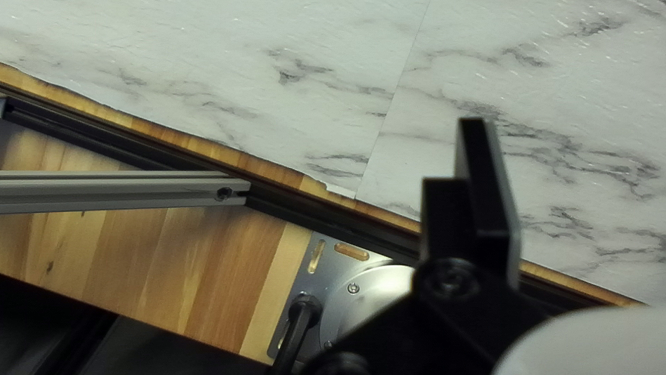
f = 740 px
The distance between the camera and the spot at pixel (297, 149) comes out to 56.2 cm.
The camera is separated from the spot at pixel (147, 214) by 60.3 cm.
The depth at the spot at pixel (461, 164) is 12.9 cm.
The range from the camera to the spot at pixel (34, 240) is 62.2 cm.
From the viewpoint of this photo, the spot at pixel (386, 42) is 52.5 cm away.
